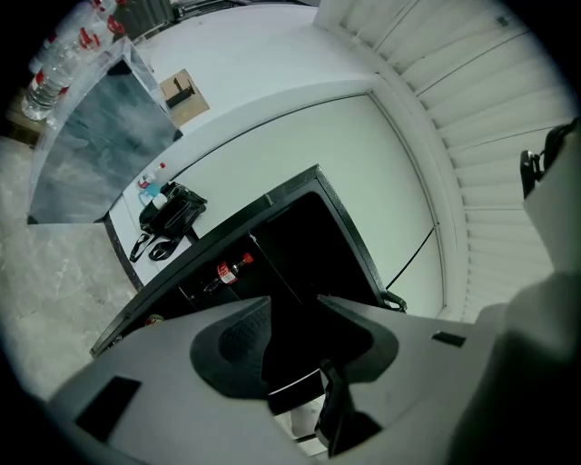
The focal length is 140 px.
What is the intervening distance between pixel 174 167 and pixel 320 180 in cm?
101.3

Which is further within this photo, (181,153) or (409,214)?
(409,214)

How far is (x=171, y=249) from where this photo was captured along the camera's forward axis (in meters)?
0.609

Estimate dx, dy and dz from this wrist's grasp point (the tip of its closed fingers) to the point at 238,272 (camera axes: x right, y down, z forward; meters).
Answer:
(-0.157, 0.057, 0.241)

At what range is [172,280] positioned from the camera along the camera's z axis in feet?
0.603

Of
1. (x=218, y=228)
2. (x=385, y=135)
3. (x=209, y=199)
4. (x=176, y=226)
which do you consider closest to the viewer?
(x=218, y=228)

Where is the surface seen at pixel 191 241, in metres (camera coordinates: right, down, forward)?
(-0.729, 0.069, 0.848)

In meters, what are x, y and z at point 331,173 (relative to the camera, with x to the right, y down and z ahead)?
(0.288, -0.427, 0.949)

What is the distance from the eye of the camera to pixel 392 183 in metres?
1.075

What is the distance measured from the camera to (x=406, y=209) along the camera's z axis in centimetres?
112.6

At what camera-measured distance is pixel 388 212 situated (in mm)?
1066

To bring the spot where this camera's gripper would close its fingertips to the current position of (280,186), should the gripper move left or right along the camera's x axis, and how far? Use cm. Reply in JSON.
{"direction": "left", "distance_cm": 3.0}

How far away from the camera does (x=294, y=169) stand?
0.901 meters

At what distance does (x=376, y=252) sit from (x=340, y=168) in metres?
0.748

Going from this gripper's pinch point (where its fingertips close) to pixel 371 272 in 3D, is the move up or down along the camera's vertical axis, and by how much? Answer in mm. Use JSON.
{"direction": "down", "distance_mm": 35}

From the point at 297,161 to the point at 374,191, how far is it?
68.4 centimetres

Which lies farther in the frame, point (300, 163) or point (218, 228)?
point (300, 163)

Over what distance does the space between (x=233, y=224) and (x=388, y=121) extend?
189.5 centimetres

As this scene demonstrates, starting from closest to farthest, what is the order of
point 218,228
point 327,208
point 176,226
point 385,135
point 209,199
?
point 218,228 → point 327,208 → point 176,226 → point 209,199 → point 385,135

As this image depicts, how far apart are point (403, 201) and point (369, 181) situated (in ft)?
1.572

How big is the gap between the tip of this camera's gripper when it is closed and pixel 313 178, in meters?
0.196

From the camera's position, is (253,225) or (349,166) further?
(349,166)

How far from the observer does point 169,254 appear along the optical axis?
58.6 centimetres

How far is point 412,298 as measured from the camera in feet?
4.036

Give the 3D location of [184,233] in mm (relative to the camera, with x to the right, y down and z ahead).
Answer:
(-647, 14, 695)

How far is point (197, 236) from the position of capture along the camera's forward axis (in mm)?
807

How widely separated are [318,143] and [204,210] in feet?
3.039
